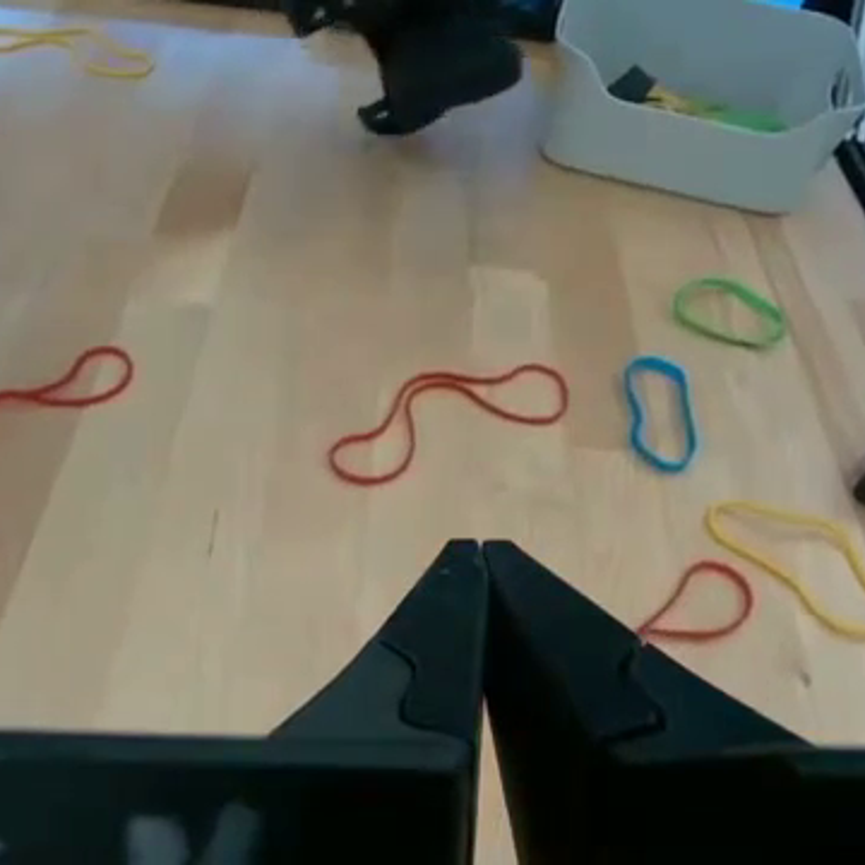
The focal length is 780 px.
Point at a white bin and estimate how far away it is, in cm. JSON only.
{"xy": [748, 56], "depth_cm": 56.8}
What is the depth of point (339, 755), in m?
0.035
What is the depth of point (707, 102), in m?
0.598
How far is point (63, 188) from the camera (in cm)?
47.6
